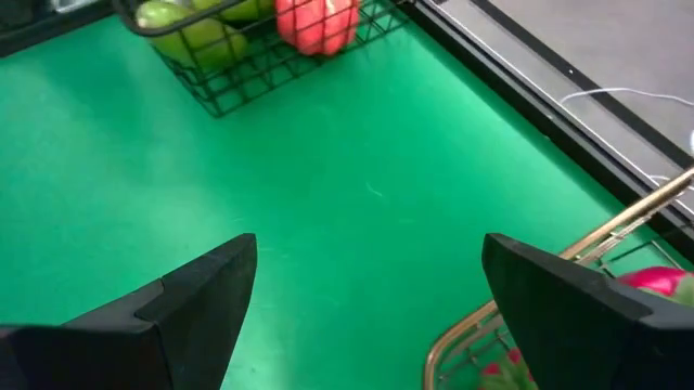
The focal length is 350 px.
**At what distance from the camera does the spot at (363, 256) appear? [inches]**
10.8 in

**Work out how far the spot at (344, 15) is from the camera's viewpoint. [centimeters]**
33.4 cm

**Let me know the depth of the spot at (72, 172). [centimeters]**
31.7 cm

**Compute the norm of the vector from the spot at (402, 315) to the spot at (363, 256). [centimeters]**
5.2 cm

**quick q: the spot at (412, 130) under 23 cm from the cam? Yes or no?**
No

